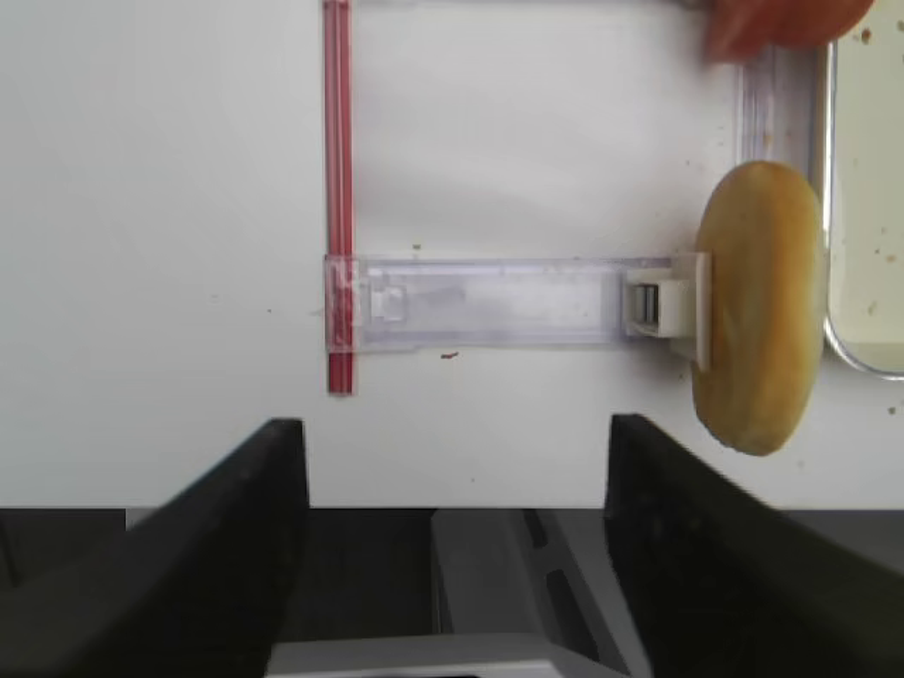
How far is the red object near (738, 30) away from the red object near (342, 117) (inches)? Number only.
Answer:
5.8
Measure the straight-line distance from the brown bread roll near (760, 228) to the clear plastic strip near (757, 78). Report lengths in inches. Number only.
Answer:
4.2
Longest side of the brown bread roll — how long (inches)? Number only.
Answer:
3.5
